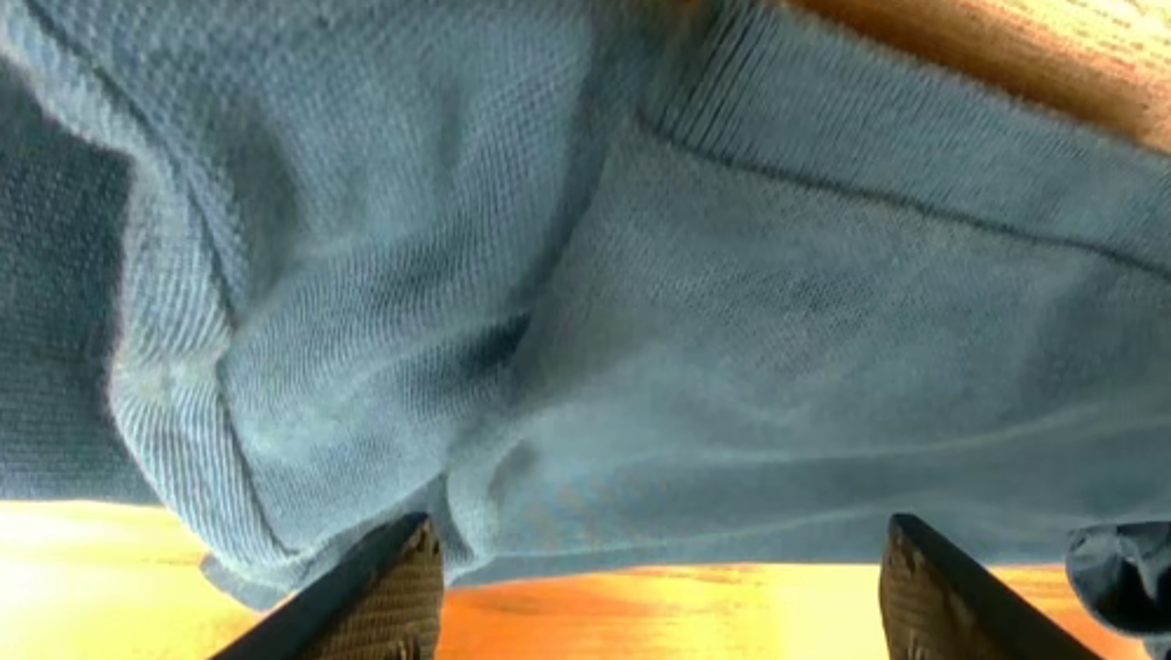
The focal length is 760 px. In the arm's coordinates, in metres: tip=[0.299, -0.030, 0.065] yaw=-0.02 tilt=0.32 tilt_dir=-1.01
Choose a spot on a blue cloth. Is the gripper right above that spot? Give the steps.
Blue cloth: at (597, 268)
Going straight down, the gripper lands at: (608, 257)
Offset right in the picture ≈ -0.002 m
Offset up in the picture ≈ -0.003 m
Picture right, in the arm's axes = (cos(yaw), sin(yaw)) = (cos(-0.02), sin(-0.02)) = (1.000, -0.020)
Picture up, in the arm's axes = (-sin(yaw), cos(yaw)) = (0.020, 1.000)
Move = offset right * picture right + offset up * picture up = -0.002 * (1.000, -0.020) + (-0.003) * (0.020, 1.000) = (-0.002, -0.003) m
New position = tip + move = (0.299, -0.030) + (-0.002, -0.003) = (0.297, -0.033) m
Length of the move = sqrt((-0.002)^2 + (-0.003)^2) = 0.004 m
Lined up (within 0.02 m)? 0.004 < 0.02, so yes
